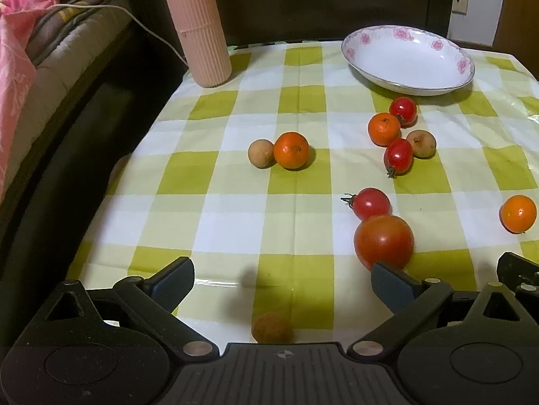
**Question:** Would the claim 'the large tomato at (385, 239) sits to the left of the orange at (290, 147) from the camera's view' be a mistake?
**Answer:** yes

**Question:** If the camera rolled a half turn around its lens axis, which side of the image would the white flowered bowl at (411, 61) be on, right or left?
**Answer:** left

**Question:** Suppose the arm on whichever side of the frame is closer handles the white flowered bowl at (411, 61). Is that the right-side arm?
**Answer:** yes

**Question:** Suppose the left side of the image were blacked out. Would the large tomato at (385, 239) be hidden?
**Answer:** no

**Question:** Putting the orange at (290, 147) into the spot the small brown fruit at (421, 140) currently occupies means moving it which way in the image, left or right?
**Answer:** right

**Question:** Mirror this picture across its vertical midline: is the small brown fruit at (421, 140) now right or left of centre?
**Answer:** left

